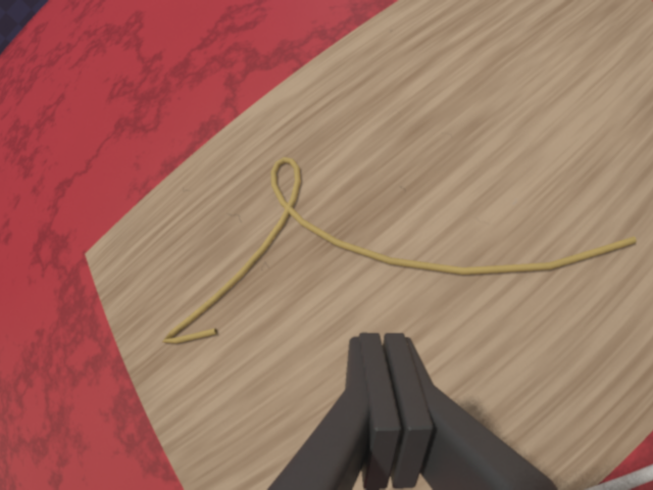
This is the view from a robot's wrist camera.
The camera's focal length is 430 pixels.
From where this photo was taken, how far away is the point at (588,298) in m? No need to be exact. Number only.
0.16
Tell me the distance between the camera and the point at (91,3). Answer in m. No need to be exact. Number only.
0.42
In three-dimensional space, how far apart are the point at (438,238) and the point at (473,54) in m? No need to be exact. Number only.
0.11
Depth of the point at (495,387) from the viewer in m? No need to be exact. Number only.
0.16
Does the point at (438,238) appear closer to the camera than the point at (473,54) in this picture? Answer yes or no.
yes
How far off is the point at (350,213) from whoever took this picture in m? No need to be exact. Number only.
0.21
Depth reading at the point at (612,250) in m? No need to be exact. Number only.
0.16
